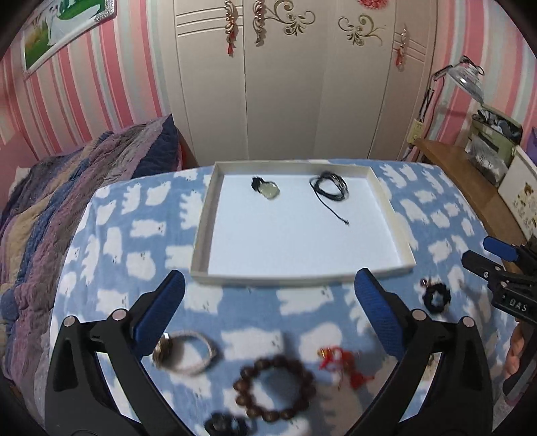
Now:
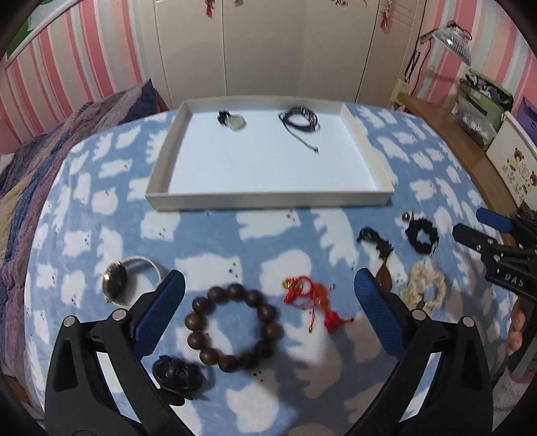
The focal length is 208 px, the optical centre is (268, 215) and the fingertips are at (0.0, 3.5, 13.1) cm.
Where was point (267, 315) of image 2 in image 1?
[305, 379]
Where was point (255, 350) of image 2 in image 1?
[293, 405]
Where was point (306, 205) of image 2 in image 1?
[338, 281]
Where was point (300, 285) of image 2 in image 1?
[332, 354]
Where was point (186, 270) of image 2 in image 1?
[232, 342]
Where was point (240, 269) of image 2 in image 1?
[281, 342]
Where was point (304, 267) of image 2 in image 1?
[336, 337]
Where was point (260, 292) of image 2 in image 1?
[299, 361]
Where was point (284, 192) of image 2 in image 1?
[321, 276]
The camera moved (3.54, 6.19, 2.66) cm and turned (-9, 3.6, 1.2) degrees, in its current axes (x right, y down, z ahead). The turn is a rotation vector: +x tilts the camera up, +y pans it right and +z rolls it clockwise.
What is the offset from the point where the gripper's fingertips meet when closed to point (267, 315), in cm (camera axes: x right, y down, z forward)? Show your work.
Same point in image 1: (305, 379)
Lens distortion: too large to triangulate
Depth by eye ≈ 18.5 cm
Right of the camera ≈ 0.0 cm
Down from the camera ≈ 9.7 cm
Offset = (right, down, depth) - fingertips = (0.0, 9.7, 18.5) - (0.0, 3.5, 13.1) = (0.0, 6.2, 5.4) cm
Between the fingers? no
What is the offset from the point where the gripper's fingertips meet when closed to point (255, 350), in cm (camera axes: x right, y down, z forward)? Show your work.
Same point in image 1: (293, 405)
Lens distortion: too large to triangulate
Depth by eye ≈ 16.9 cm
Right of the camera ≈ -1.2 cm
Down from the camera ≈ 13.1 cm
Offset = (right, down, depth) - fingertips = (-1.2, 13.1, 16.9) - (0.0, 3.5, 13.1) = (-1.2, 9.6, 3.8) cm
Between the fingers? no
